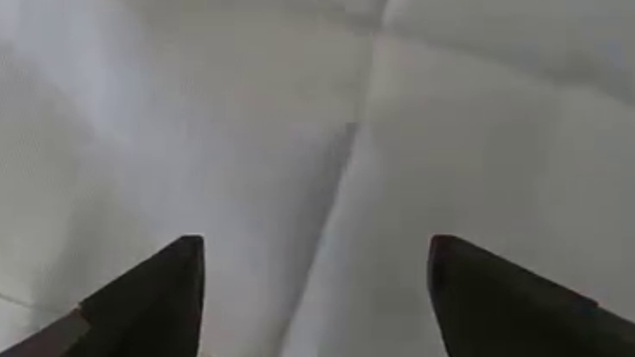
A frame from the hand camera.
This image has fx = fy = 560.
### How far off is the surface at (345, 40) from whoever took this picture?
0.134 m

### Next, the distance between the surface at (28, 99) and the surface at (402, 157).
0.092 m

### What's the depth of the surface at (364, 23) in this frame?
0.134 m

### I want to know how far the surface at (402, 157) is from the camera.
0.138 m

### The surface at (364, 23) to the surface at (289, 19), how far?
0.018 m

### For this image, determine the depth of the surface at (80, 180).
0.131 m

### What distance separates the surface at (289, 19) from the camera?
0.133 m

